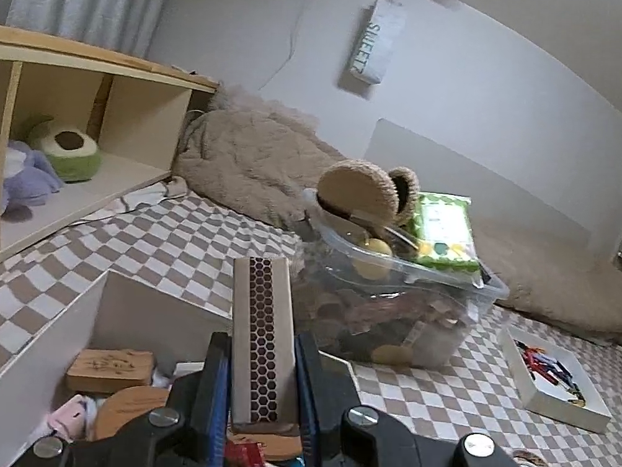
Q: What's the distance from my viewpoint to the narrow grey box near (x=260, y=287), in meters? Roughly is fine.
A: 0.13
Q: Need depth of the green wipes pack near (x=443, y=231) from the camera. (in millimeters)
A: 560
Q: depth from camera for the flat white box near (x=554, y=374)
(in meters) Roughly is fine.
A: 0.71
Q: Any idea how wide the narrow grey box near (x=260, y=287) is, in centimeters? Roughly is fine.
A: 2
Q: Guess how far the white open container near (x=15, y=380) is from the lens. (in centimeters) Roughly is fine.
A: 20
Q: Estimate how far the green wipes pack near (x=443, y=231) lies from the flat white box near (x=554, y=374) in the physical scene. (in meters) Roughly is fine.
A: 0.59
